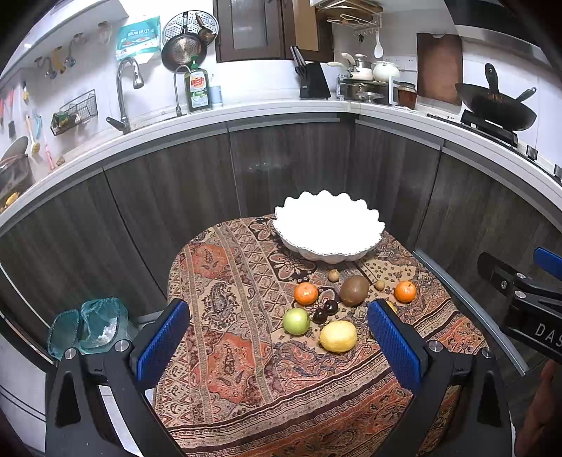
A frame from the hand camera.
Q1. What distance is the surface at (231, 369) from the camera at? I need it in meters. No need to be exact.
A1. About 0.31 m.

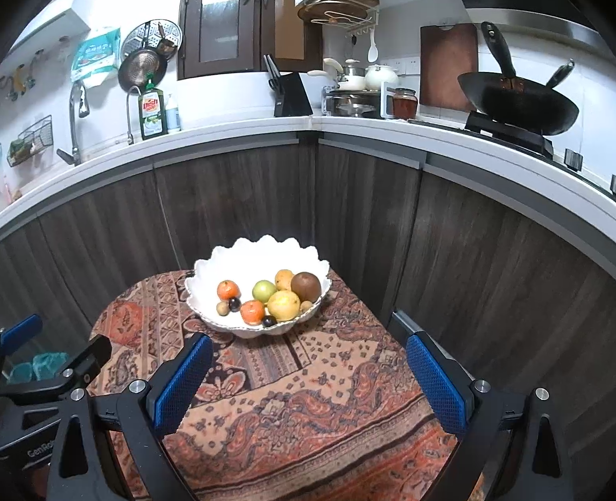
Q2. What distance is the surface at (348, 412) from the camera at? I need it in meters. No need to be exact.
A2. About 0.29 m.

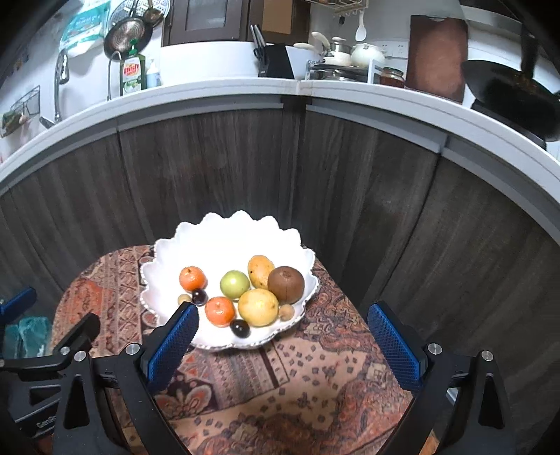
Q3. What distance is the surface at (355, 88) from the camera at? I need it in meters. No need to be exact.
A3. About 0.29 m.

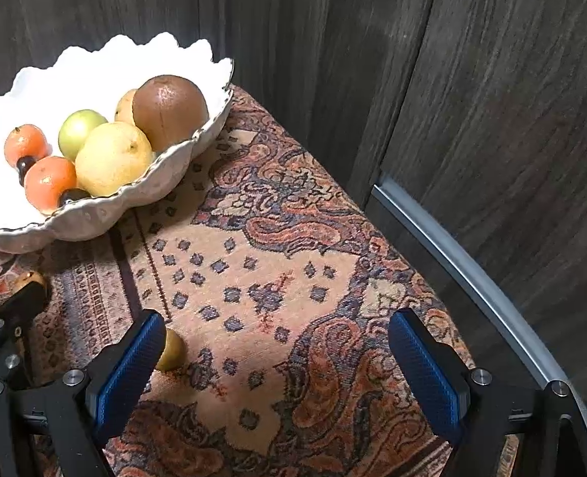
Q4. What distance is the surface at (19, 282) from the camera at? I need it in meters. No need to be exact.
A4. About 0.14 m.

